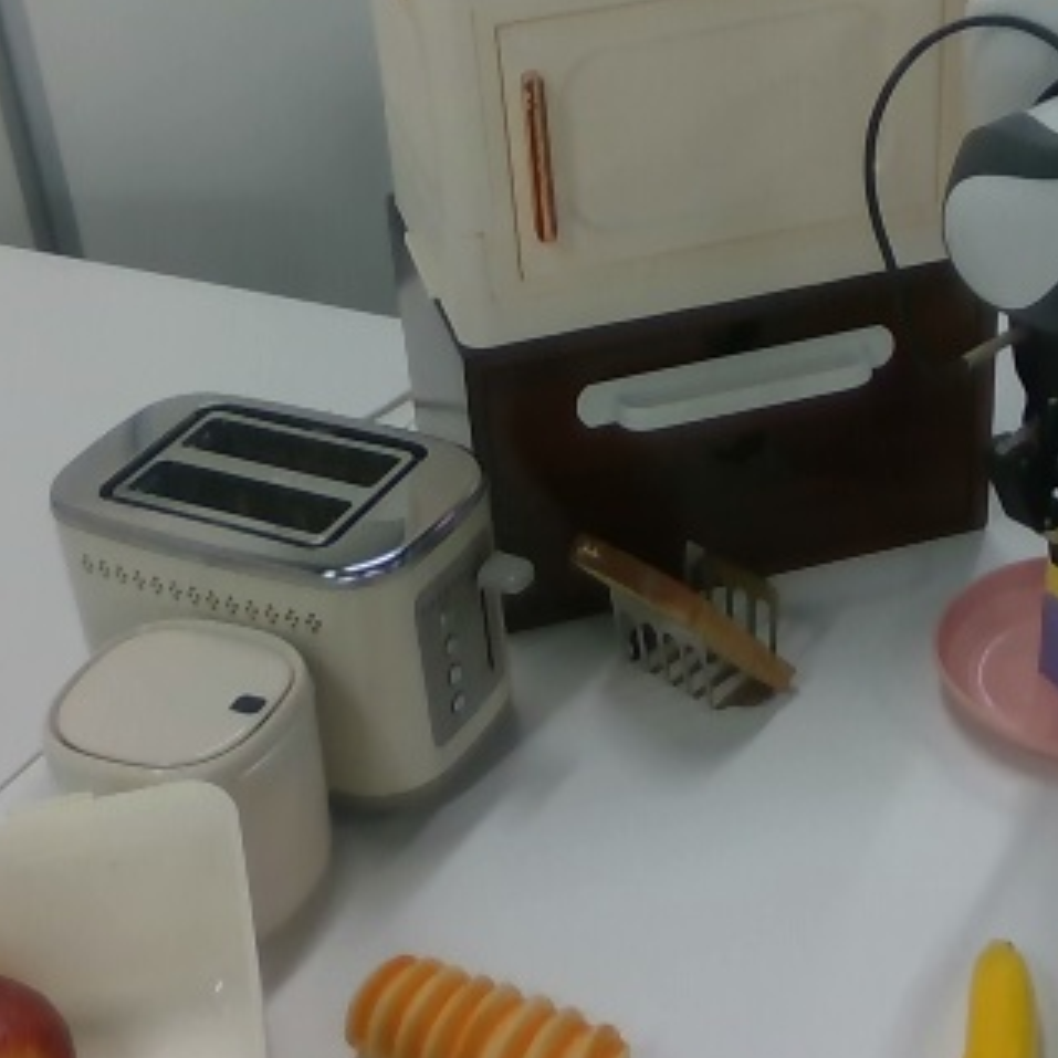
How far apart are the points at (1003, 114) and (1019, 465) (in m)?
0.201
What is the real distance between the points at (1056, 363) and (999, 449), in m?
0.058
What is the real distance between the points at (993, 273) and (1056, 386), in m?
0.187
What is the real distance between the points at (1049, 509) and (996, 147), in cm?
28.6
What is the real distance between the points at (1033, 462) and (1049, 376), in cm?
5.0
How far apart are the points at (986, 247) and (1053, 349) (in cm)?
18.0
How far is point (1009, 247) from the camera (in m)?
0.913
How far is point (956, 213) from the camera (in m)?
0.934
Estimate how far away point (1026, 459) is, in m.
1.106
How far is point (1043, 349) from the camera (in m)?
1.089
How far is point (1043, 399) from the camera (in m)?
1.108
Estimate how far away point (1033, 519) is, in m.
1.131
